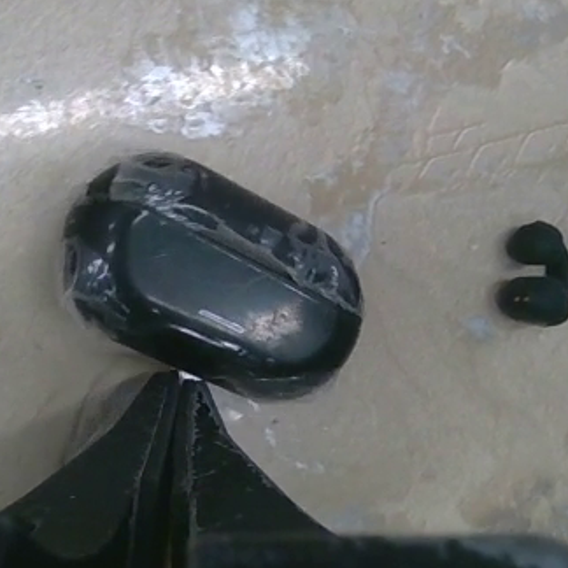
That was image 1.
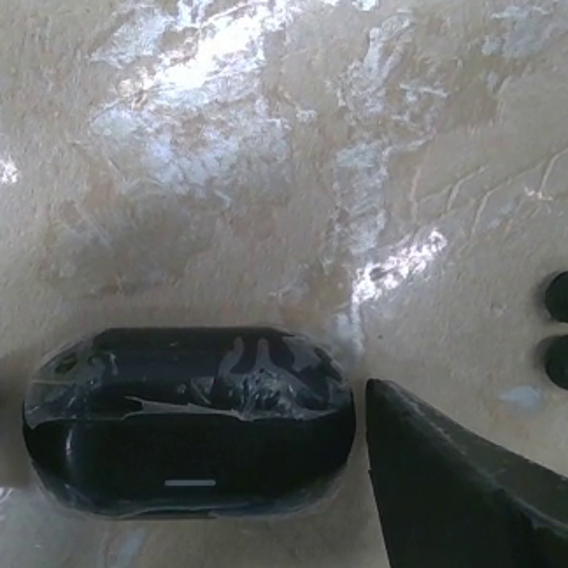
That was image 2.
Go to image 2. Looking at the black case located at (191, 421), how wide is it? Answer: about 3.7 centimetres
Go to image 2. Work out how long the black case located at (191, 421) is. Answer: about 6.4 centimetres
